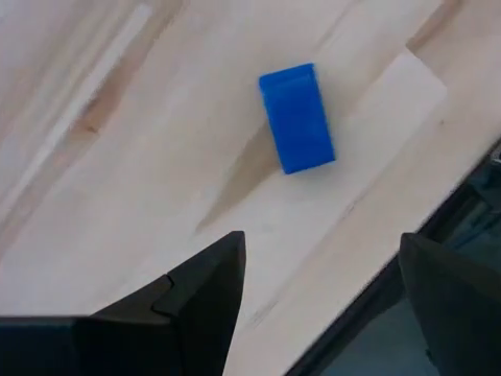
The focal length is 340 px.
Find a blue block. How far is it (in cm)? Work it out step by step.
Location: (297, 118)
Opposite edges: (285, 69), (309, 169)
Span in the image = sqrt((309 - 285)^2 + (169 - 69)^2) = 103 px
Real span ≈ 6.2 cm
Distance = focal length * real span / span in the image = 340 * 6.2 / 103 = 20.5 cm
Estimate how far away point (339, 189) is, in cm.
23.7
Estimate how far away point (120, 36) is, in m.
0.20
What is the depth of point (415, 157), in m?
0.24
